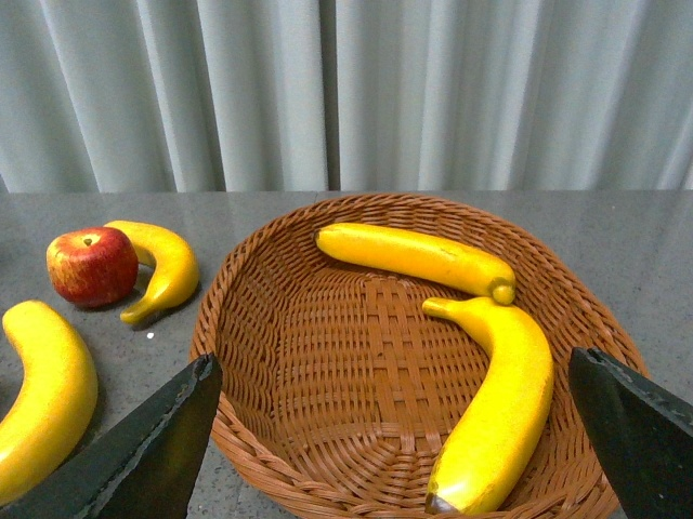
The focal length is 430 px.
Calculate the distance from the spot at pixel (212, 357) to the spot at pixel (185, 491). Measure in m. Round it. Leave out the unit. 0.03
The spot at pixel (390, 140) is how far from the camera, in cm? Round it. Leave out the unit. 64
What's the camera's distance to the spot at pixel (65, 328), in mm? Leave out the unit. 311
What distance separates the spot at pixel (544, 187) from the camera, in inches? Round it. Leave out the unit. 27
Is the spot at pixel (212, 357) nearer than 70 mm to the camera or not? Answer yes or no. no
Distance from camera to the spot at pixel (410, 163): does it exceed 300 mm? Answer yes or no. yes
